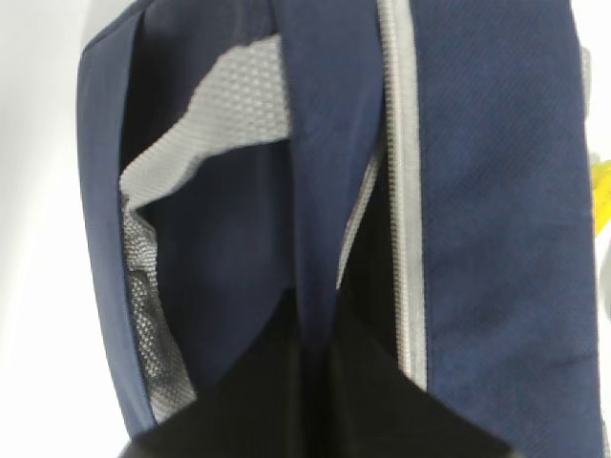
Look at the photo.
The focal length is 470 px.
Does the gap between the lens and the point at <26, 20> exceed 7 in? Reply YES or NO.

YES

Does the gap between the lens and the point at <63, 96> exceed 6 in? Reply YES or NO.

YES

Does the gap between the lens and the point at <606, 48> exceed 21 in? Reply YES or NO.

NO

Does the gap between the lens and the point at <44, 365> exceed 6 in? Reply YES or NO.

YES

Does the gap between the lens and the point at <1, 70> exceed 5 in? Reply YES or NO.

YES

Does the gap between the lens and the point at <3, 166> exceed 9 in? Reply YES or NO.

YES

